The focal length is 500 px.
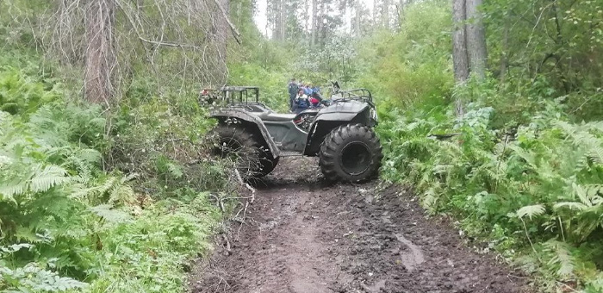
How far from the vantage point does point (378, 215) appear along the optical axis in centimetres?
638

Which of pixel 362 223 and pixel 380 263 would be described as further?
pixel 362 223

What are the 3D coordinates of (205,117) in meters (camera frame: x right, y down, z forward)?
(-1.38, -0.42, 7.17)

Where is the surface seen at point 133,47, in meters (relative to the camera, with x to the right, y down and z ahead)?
(-2.05, -1.20, 6.09)

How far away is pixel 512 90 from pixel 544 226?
165 inches

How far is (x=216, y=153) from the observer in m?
7.51

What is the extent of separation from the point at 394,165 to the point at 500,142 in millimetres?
2400

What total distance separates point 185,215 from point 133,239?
764 millimetres

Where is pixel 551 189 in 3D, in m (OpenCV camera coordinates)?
(2.12, 0.36, 4.22)

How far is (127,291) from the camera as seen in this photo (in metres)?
3.50

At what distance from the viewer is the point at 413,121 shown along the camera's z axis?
9.58m

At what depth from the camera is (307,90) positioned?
1420cm

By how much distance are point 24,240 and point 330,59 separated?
79.4ft

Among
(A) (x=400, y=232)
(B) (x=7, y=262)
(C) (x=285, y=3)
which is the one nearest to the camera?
(B) (x=7, y=262)

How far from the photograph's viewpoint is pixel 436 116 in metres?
8.84

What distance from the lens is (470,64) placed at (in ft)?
29.2

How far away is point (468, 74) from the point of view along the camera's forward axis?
9.02m

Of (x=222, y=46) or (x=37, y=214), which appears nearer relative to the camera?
(x=37, y=214)

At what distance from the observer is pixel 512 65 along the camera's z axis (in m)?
8.31

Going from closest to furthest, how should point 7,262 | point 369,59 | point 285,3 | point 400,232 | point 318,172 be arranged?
point 7,262 < point 400,232 < point 318,172 < point 369,59 < point 285,3

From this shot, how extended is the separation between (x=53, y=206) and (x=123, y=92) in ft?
9.80

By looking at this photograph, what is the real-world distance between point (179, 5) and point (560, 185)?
457 centimetres
